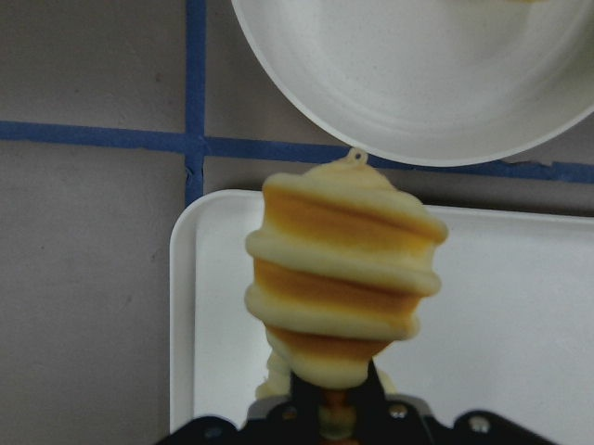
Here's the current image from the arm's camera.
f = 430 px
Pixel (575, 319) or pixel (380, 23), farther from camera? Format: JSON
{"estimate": "pixel (575, 319)"}
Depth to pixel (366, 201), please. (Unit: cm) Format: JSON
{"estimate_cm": 12.7}
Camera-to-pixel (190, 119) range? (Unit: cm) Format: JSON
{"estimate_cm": 22.5}
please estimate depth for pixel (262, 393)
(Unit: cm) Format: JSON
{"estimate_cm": 15.1}
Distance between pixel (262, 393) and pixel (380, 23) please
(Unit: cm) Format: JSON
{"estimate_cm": 17.3}
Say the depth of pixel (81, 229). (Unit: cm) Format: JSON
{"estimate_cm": 24.2}
